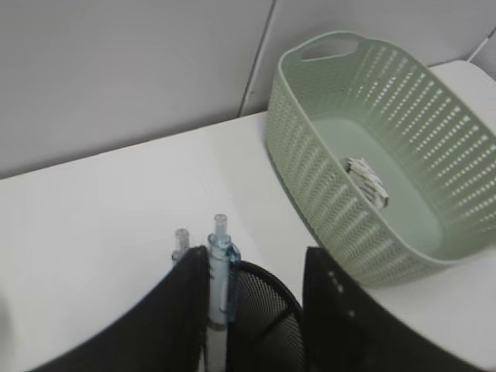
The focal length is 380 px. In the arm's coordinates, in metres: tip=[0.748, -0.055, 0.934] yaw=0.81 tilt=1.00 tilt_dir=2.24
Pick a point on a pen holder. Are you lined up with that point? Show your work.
Pen holder: pixel (263, 326)
Where the gripper would land if it went straight down: (195, 359)
Gap right in the image ≈ 0.024 m
Gap up in the image ≈ 0.004 m
Image right, in the arm's axes = (cos(yaw), sin(yaw)) = (cos(0.81), sin(0.81)) = (0.689, 0.724)
Image up, in the arm's axes = (-sin(yaw), cos(yaw)) = (-0.724, 0.689)
Move = gap right * image right + gap up * image up = 0.024 * (0.689, 0.724) + 0.004 * (-0.724, 0.689) = (0.014, 0.020) m
New position = tip + move = (0.748, -0.055) + (0.014, 0.020) = (0.762, -0.035) m
Distance to move = sqrt(0.014^2 + 0.020^2) = 0.024 m
Lined up (within 0.02 m)? 0.024 >= 0.02, so no
